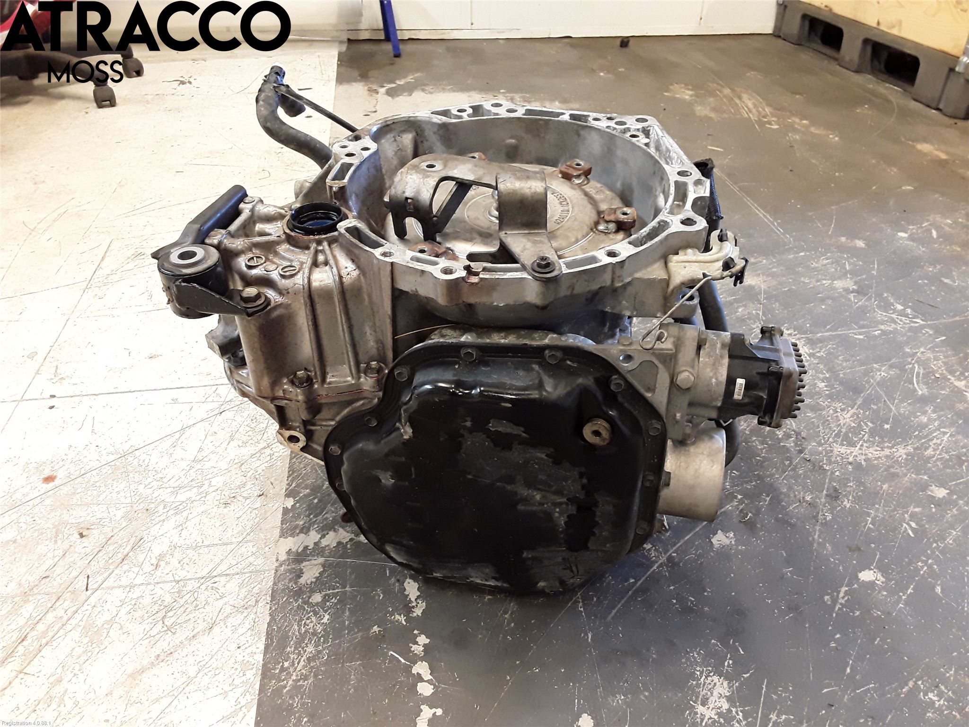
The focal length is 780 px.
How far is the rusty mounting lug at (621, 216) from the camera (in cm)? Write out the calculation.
Endpoints: (601, 217), (637, 217)
True size ≈ 3.7 cm
Size in the image = 637 - 601 = 36 px
Distance from the camera = focal length · true size / size in the image = 780 · 3.7 / 36 = 80.2 cm
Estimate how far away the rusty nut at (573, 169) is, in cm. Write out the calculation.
Endpoints: (558, 170), (592, 170)
True size ≈ 3.9 cm
Size in the image = 592 - 558 = 34 px
Distance from the camera = focal length · true size / size in the image = 780 · 3.9 / 34 = 89.5 cm
